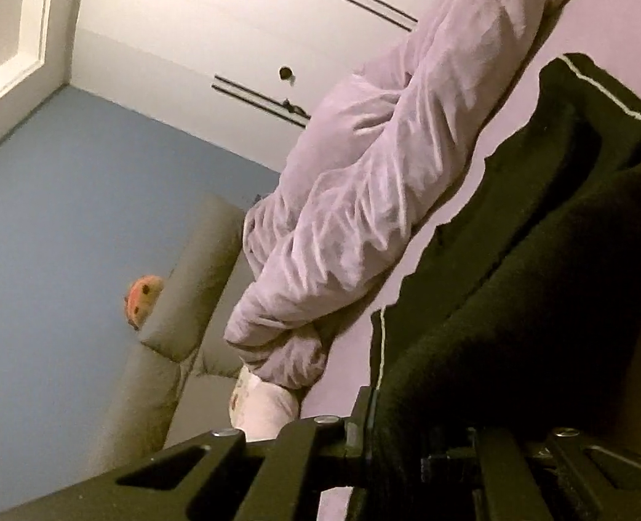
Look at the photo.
closer one? the spot at (319, 154) / the crumpled pink duvet at (387, 171)
=> Looking at the spot at (319, 154) and the crumpled pink duvet at (387, 171), what sits nearer the lens is the crumpled pink duvet at (387, 171).
Find the distance between the spot at (397, 281) and the camera. Round it.
=> From where the picture was taken, the spot at (397, 281) is about 3 ft away.
In the actual world, the crumpled pink duvet at (387, 171) is how far from the spot at (53, 25)? Round it.
=> The estimated distance from the spot at (53, 25) to the crumpled pink duvet at (387, 171) is 8 ft.
Which lies at the greater depth: the spot at (268, 243) or the spot at (53, 25)?
=> From the camera's viewpoint, the farther of the spot at (268, 243) and the spot at (53, 25) is the spot at (53, 25).
Compute the norm of the vector from the spot at (167, 382) to the spot at (319, 154). Round it.
=> The direct distance between the spot at (167, 382) and the spot at (319, 154) works out to 3 ft.
